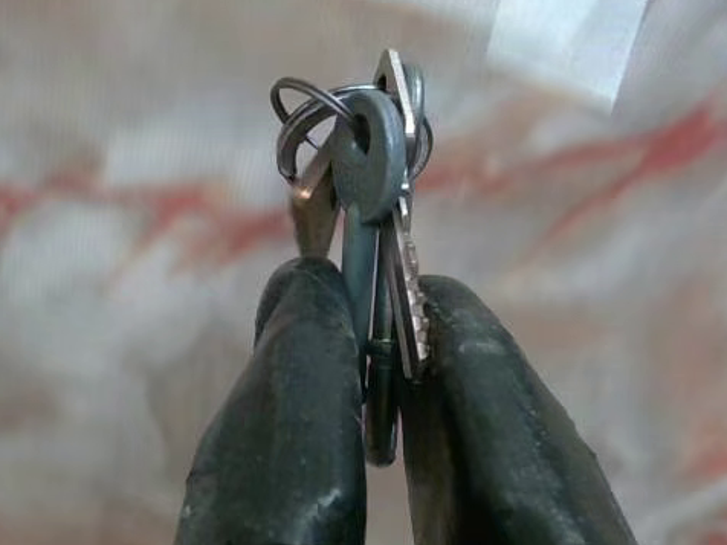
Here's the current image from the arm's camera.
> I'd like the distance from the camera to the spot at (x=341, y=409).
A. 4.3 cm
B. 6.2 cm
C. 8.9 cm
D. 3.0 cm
B.
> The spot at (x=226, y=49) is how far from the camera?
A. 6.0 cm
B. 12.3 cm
B.
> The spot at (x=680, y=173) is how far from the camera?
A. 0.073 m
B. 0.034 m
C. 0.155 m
C.
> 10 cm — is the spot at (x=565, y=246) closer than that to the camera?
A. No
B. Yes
A.
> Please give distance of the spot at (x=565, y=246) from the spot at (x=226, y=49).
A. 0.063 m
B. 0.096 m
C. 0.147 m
B.
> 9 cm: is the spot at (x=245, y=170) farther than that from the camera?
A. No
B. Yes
B.
